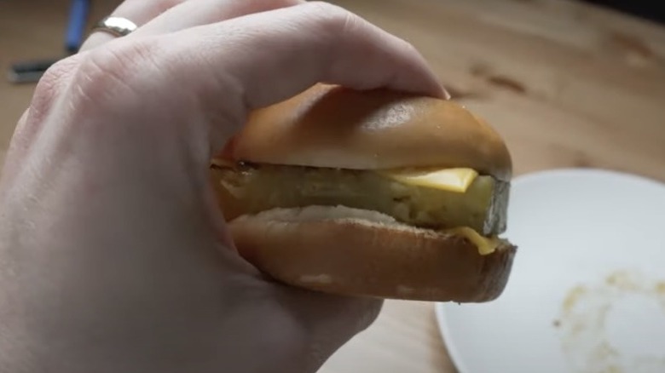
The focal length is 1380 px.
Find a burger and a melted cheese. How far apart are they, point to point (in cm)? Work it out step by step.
Burger: at (369, 197), depth ~ 43.2 cm
Melted cheese: at (436, 178), depth ~ 42.4 cm
Gap in the image plane ~ 2.1 cm
Depth gap = 43.2 - 42.4 = 0.8 cm
Straight-line distance = sqrt(gap in the image plane**2 + depth gap**2) = sqrt(2.1**2 + 0.8**2) = 2.2 cm
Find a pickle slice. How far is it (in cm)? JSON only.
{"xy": [362, 194], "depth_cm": 43.2}
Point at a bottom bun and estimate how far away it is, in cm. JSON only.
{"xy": [370, 255], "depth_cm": 42.1}
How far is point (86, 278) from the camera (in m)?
0.385
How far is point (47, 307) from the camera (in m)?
0.387
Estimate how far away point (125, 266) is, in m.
0.385
